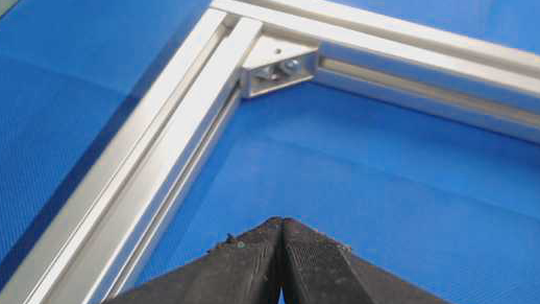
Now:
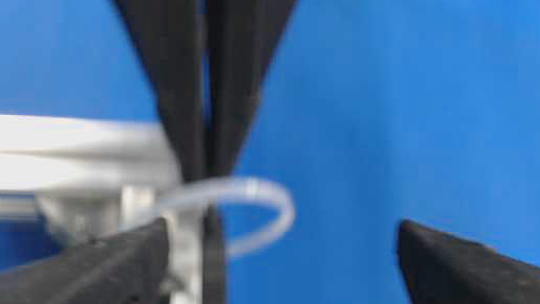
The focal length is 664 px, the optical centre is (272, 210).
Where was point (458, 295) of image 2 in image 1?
on the gripper
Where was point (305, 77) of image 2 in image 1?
out of view
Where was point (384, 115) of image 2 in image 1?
out of view
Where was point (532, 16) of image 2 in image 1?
out of view
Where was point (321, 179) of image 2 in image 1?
out of view
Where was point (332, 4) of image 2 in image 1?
out of view
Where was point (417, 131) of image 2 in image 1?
out of view
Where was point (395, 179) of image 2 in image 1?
out of view
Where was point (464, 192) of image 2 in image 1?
out of view
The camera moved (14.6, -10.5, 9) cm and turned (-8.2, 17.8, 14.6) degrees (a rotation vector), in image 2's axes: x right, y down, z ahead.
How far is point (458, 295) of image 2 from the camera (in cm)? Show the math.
Match in image 1: it moves with the camera, so can't triangulate
Depth ≈ 11.2 cm
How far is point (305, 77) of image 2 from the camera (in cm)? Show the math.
Match in image 1: out of view, so can't triangulate
Depth ≈ 30.4 cm
